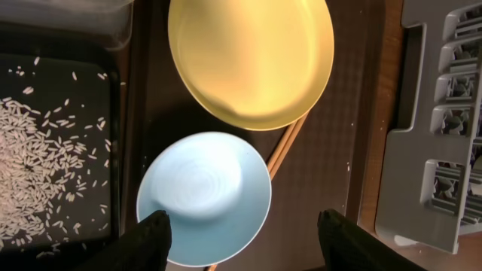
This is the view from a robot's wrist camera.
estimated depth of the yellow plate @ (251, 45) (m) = 0.26
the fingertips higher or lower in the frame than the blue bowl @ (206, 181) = lower
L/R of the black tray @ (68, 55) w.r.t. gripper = left
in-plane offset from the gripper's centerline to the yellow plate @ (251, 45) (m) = 0.01 right / 0.04 up
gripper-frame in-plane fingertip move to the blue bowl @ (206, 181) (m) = 0.04 left / 0.08 down
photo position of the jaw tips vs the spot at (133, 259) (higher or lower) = higher
